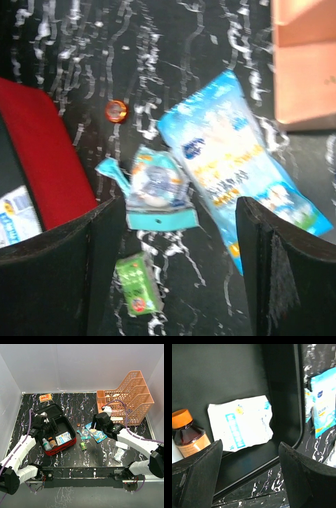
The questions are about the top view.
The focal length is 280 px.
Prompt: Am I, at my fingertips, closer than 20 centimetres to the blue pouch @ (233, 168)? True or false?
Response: True.

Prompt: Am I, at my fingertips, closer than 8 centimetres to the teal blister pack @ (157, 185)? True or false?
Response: False.

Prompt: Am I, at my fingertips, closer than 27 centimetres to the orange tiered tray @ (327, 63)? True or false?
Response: True.

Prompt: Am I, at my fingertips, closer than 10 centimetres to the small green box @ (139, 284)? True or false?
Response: False.

